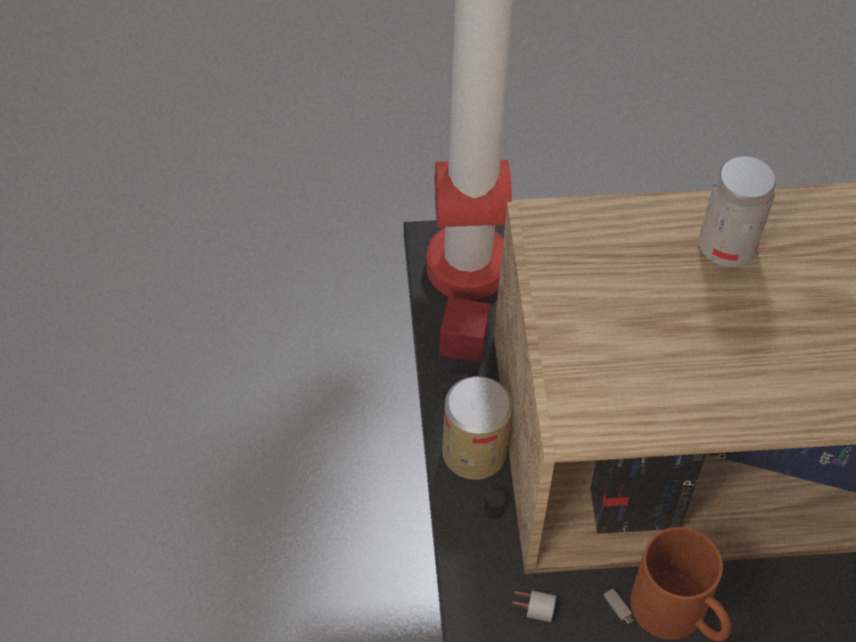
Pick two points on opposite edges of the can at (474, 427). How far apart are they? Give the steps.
Real size ≈ 7.1 cm
Endpoints: (444, 425), (509, 430)
Size in the image = √((509 - 444)² + (430 - 425)²) = 65 px
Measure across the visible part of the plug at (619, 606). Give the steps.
Real size ≈ 3.9 cm
Endpoints: (608, 592), (631, 622)
Size in the image = √((631 - 608)² + (622 - 592)²) = 38 px
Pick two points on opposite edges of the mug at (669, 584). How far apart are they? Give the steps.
Real size ≈ 8.9 cm
Endpoints: (634, 584), (718, 584)
Size in the image = 718 - 634 = 84 px
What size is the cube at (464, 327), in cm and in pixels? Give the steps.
Real size ≈ 6.9 cm
Endpoints: (459, 357), (469, 300)
Size in the image = √((469 - 459)² + (357 - 300)²) = 58 px
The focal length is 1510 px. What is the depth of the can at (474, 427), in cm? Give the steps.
Depth = focal length × real size / size in the image = 1510 × 7.1 / 65 = 164.9 cm
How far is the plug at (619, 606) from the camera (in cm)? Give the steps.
Depth = focal length × real size / size in the image = 1510 × 3.9 / 38 = 155.0 cm
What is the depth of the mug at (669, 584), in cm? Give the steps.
Depth = focal length × real size / size in the image = 1510 × 8.9 / 84 = 160.0 cm
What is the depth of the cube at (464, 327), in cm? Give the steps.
Depth = focal length × real size / size in the image = 1510 × 6.9 / 58 = 179.6 cm
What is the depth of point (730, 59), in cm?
297.3
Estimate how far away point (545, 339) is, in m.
1.529
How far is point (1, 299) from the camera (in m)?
2.602
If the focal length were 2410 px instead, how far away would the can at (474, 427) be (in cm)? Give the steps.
Depth = focal length × real size / size in the image = 2410 × 7.1 / 65 = 263.2 cm
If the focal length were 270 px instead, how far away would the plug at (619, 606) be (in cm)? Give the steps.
Depth = focal length × real size / size in the image = 270 × 3.9 / 38 = 27.7 cm
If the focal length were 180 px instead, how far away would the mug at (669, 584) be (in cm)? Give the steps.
Depth = focal length × real size / size in the image = 180 × 8.9 / 84 = 19.1 cm
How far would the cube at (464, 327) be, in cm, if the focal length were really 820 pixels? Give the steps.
Depth = focal length × real size / size in the image = 820 × 6.9 / 58 = 97.6 cm
